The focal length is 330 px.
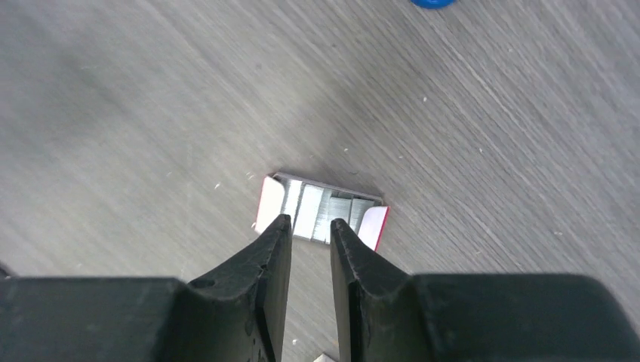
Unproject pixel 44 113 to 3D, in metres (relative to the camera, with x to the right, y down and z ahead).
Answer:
(-0.174, -0.046, 0.208)

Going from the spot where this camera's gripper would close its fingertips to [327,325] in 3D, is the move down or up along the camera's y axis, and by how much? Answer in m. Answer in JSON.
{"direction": "down", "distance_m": 0.082}

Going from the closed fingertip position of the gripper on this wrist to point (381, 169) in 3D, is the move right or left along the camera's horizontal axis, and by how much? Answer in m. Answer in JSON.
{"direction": "right", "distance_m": 0.042}

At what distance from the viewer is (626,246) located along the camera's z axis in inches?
7.69

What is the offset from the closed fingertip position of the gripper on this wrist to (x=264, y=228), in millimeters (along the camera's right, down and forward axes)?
(-28, 8, 51)

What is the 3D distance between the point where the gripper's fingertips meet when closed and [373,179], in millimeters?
66

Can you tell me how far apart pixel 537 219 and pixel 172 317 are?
8.67 inches

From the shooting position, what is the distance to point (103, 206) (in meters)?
0.222

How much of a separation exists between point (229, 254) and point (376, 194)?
4.23 inches

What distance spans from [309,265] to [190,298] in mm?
185

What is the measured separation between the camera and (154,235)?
0.225 metres

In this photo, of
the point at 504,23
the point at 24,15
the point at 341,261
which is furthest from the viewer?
the point at 24,15

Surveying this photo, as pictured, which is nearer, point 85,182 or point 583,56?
point 583,56

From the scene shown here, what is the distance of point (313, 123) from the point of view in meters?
0.193

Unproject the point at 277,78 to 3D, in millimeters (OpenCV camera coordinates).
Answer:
(-22, -61, 188)

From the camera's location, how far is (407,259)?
21.2 cm

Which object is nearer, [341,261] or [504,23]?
[341,261]

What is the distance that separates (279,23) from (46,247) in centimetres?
23.0

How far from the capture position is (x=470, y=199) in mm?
197

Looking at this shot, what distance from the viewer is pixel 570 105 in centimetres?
17.7

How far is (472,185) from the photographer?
7.65 inches

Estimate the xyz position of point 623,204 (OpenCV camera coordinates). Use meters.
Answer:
(0.180, 0.011, 0.189)

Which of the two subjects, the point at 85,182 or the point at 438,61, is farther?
the point at 85,182

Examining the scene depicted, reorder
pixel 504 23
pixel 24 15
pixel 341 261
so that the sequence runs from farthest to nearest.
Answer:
pixel 24 15
pixel 504 23
pixel 341 261

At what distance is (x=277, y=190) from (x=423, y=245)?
0.099m

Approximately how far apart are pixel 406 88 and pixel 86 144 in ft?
0.670

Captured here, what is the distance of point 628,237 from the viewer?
19.4 cm
